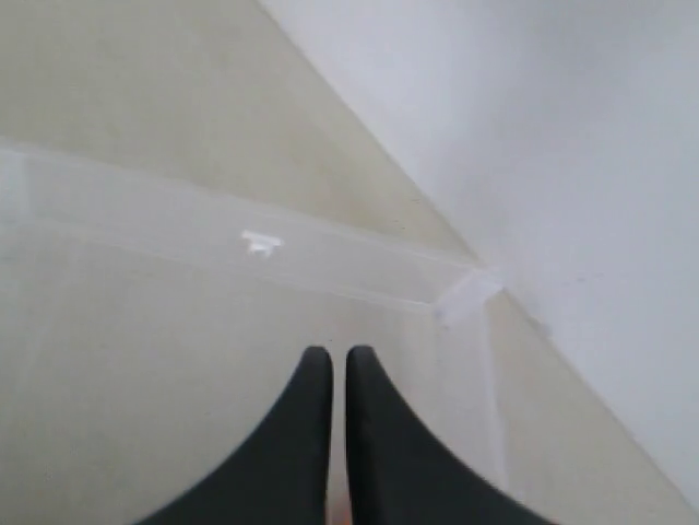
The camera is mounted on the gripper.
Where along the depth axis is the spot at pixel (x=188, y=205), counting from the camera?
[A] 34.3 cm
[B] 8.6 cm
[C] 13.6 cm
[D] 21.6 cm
A
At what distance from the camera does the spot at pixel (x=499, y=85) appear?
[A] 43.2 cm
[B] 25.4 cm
A
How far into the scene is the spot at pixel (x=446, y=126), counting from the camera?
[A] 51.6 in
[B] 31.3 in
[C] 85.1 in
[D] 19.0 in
D
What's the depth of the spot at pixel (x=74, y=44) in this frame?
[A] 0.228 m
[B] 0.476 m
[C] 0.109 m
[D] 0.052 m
B
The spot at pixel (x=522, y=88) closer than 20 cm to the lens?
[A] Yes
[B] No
B
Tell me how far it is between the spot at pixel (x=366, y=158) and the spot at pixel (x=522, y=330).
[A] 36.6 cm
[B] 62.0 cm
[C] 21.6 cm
C
